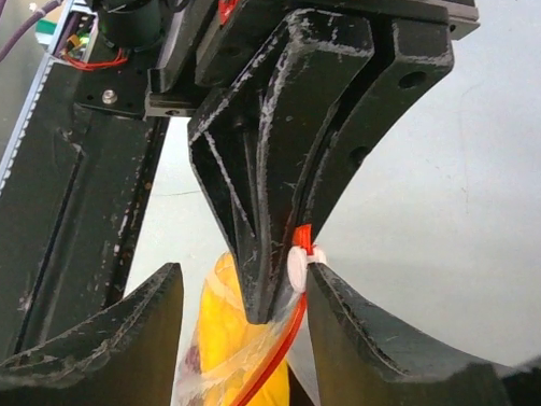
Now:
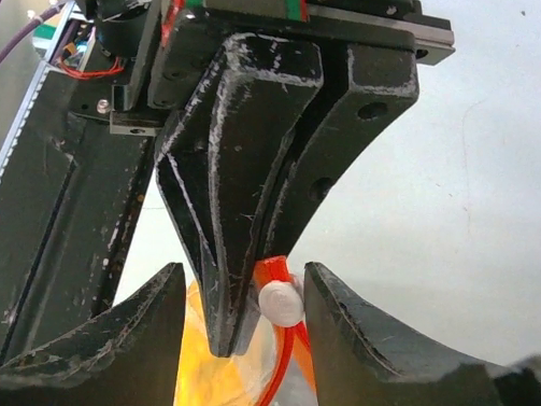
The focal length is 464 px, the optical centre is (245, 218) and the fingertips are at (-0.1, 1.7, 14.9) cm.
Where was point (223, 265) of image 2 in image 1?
[266, 232]
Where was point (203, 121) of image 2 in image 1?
[249, 96]
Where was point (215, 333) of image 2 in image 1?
[254, 301]
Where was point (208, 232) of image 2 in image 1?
[246, 204]
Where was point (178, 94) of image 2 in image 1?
[226, 71]
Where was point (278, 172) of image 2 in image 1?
[321, 142]
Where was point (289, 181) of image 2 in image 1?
[330, 150]
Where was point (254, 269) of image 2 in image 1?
[293, 236]
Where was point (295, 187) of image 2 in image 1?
[335, 156]
